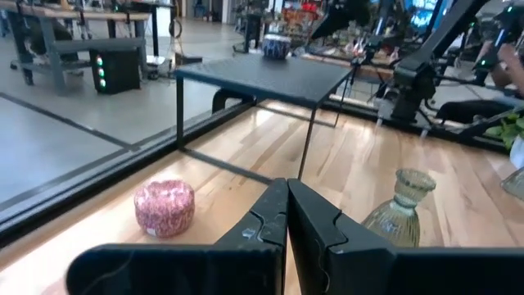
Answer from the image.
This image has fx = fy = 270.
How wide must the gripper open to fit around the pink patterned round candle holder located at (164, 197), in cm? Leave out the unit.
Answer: 5.9
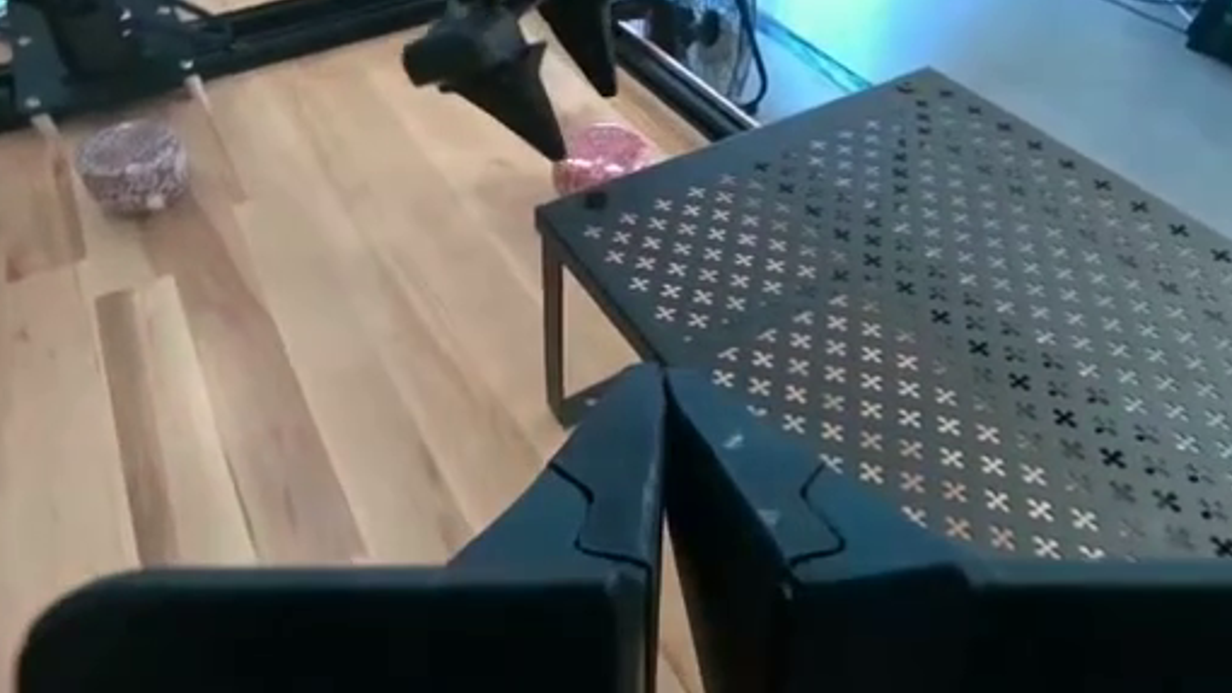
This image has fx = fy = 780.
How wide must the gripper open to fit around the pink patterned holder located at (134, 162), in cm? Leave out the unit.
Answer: 6.2
